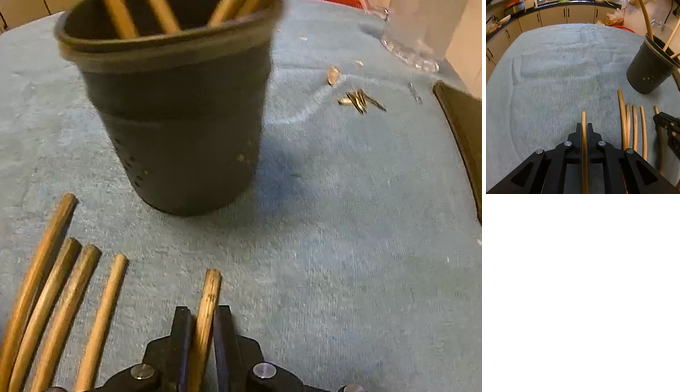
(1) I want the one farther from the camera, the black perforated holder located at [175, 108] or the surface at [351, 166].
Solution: the surface at [351, 166]
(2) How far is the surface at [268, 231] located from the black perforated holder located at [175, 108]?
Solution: 81mm
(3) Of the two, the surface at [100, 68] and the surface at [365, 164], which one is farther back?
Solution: the surface at [365, 164]
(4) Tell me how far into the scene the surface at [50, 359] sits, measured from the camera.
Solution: 99mm
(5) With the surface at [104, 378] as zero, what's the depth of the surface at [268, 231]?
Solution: 44mm
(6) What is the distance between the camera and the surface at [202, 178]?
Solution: 123mm
